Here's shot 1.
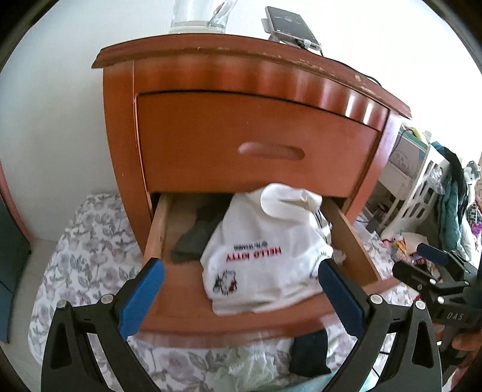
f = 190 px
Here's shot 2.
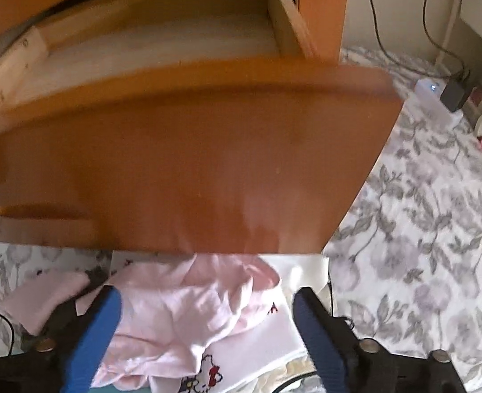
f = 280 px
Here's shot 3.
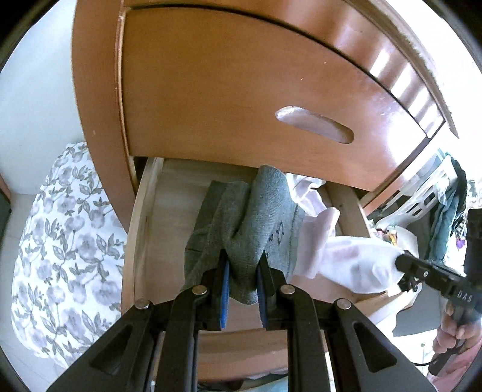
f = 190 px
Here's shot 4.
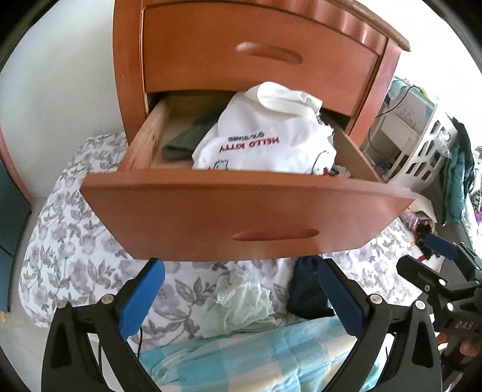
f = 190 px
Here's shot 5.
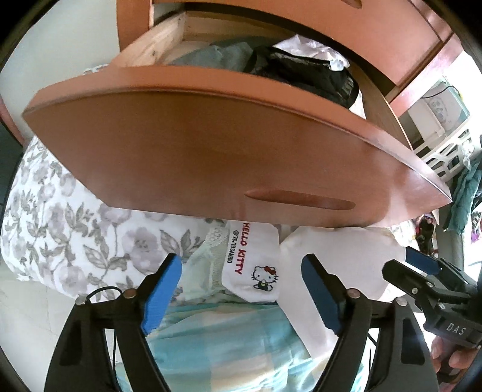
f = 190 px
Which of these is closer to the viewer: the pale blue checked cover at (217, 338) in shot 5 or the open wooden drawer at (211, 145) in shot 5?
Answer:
That would be the open wooden drawer.
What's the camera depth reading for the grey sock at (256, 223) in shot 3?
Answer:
Somewhere near 10.7 cm.
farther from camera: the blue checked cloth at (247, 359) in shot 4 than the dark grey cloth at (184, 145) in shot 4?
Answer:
no
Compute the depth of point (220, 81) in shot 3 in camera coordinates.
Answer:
11.9 cm or so.
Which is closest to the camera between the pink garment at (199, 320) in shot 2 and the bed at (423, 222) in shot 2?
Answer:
the pink garment
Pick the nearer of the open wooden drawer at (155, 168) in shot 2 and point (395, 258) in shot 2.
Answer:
The open wooden drawer at (155, 168) in shot 2.
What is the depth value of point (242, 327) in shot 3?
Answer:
I'd say 19.5 cm.
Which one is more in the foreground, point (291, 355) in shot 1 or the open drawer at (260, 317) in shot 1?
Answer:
The open drawer at (260, 317) in shot 1 sits closer.
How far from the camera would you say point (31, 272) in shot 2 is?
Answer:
I'd estimate 31.7 cm.
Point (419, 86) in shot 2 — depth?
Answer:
I'd say 45.6 cm.
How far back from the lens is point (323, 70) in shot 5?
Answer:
Around 16.3 cm.
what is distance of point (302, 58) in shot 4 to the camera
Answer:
The camera is 20.2 cm from point (302, 58) in shot 4.
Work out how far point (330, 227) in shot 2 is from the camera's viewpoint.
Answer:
It's roughly 15.4 cm from the lens.
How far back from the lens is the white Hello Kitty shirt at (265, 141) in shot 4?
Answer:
I'd estimate 23.1 cm.
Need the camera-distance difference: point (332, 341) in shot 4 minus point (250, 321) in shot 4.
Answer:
My estimate is -8.4 cm.
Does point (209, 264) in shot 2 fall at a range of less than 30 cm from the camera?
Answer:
yes
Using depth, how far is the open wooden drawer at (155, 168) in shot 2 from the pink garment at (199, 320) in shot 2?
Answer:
Roughly 9.2 cm.
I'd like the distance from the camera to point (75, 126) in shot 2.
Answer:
Around 8.5 cm.
